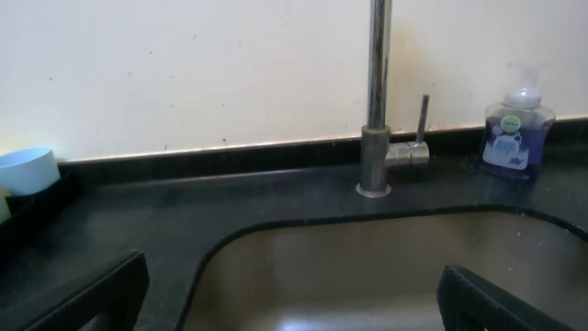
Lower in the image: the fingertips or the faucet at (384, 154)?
The fingertips.
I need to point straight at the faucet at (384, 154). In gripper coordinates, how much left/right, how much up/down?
4.4 inches right, then 3.6 inches down.
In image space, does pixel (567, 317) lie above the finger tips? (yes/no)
No.
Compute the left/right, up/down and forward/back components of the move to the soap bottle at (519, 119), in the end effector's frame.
11.5 inches right, then 2.1 inches down, then 12.3 inches forward.
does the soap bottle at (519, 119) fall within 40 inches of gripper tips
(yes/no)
Yes.
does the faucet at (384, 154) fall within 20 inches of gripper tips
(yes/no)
Yes.
